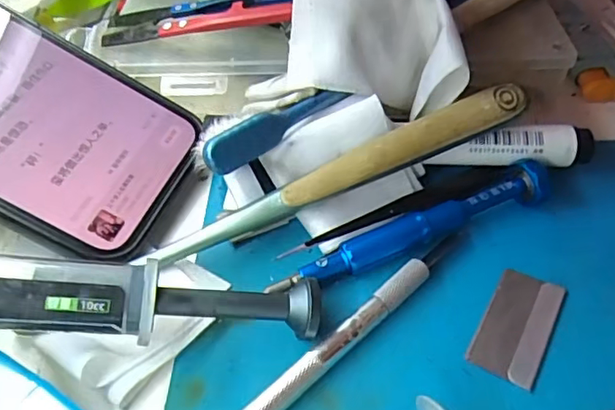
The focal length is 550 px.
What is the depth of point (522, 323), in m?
0.163
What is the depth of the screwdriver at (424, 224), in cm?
18.1
